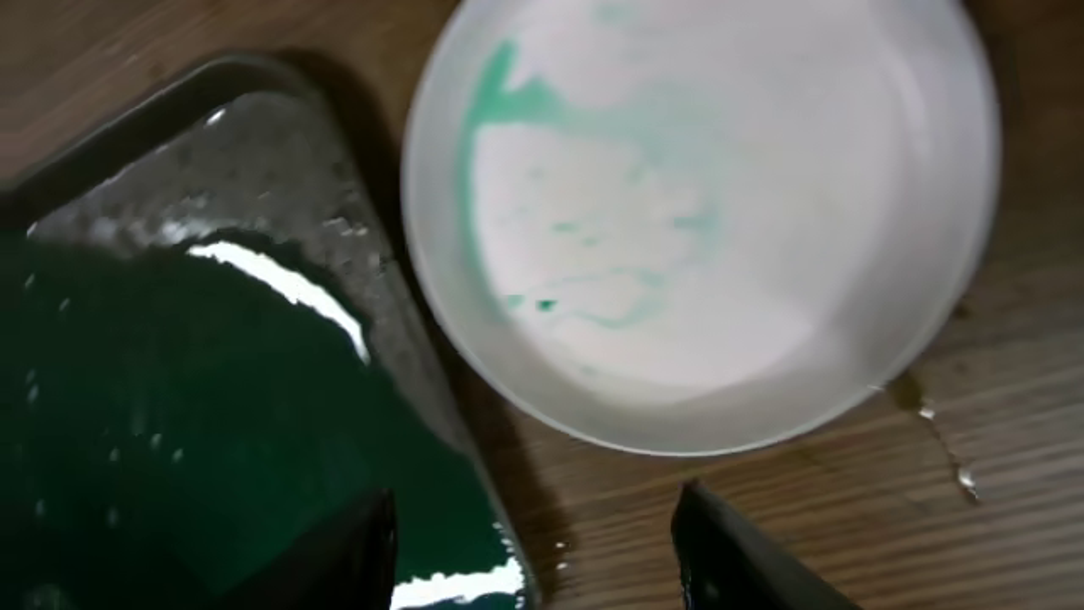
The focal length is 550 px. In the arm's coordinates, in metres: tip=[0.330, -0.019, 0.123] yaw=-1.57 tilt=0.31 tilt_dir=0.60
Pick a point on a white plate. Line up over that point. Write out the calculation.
White plate: pixel (712, 222)
Where the gripper would land: (596, 338)
Gap right in the image ≈ 0.042 m
Gap up in the image ≈ 0.046 m
Image right, in the arm's axes = (cos(yaw), sin(yaw)) = (cos(-1.57), sin(-1.57)) = (0.001, -1.000)
Image up, in the arm's axes = (-sin(yaw), cos(yaw)) = (1.000, 0.001)
Move = gap right * image right + gap up * image up = 0.042 * (0.001, -1.000) + 0.046 * (1.000, 0.001) = (0.046, -0.042) m
Target = tip + move = (0.330, -0.019) + (0.046, -0.042) = (0.376, -0.061) m
Length of the move = sqrt(0.046^2 + (-0.042)^2) = 0.062 m
Lined up already (within 0.02 m)? 0.062 >= 0.02, so no
